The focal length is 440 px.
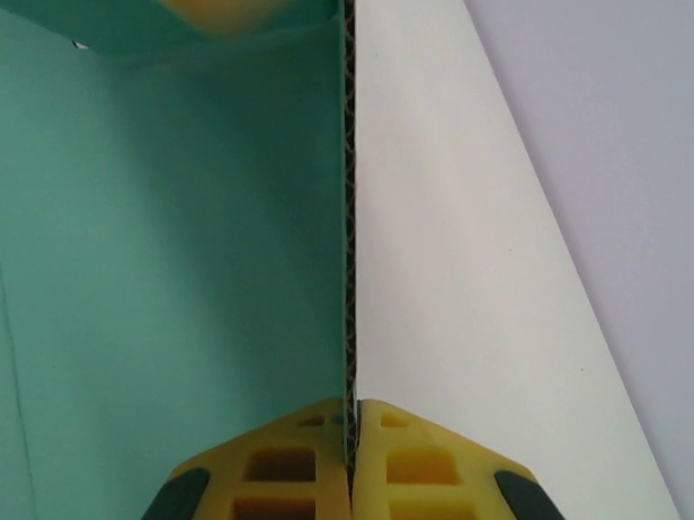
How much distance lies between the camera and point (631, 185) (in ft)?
1.328

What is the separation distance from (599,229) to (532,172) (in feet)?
0.288

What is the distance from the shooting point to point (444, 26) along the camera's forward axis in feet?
1.393

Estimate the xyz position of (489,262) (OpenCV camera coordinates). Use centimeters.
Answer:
(11.8, 0.2, 36.3)

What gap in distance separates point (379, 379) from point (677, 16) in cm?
37.6

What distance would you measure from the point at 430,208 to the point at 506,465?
28.0 cm

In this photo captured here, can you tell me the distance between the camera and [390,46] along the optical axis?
35.8 cm

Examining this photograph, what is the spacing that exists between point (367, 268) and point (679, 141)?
307 mm

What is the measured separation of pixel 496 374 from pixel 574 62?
0.303 meters

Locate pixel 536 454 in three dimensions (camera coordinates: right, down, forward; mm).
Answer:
(146, 150, 334)

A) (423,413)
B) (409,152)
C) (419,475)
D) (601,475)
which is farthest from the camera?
(601,475)

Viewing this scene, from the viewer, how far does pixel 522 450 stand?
0.324m

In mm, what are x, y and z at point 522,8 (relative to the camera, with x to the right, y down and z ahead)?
(173, -249, 428)

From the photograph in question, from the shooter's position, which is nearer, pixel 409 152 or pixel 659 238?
pixel 409 152

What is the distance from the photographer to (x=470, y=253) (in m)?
0.349

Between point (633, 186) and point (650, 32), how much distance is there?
0.428 ft

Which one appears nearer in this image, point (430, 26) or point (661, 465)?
point (430, 26)

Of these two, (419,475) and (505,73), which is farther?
(505,73)

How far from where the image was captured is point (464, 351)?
0.314 metres

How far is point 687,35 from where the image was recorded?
13.67 inches

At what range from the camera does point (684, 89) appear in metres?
0.358

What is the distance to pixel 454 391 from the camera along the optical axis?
0.297 metres

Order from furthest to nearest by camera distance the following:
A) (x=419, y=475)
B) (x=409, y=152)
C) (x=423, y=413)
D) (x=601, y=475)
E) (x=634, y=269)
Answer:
(x=634, y=269)
(x=601, y=475)
(x=409, y=152)
(x=423, y=413)
(x=419, y=475)
